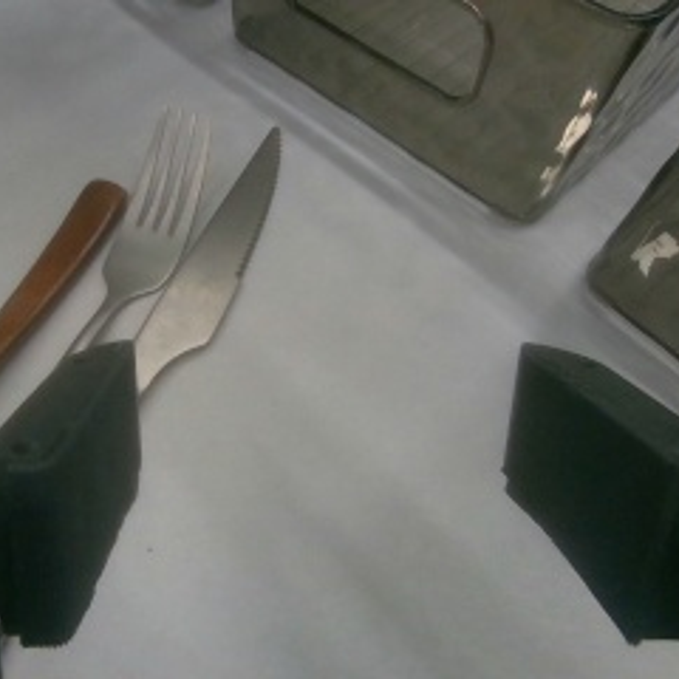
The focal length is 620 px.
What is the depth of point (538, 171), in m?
0.191
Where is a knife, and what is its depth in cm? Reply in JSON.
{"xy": [216, 270], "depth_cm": 20.1}
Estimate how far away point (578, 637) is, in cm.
14.9
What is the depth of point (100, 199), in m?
0.207
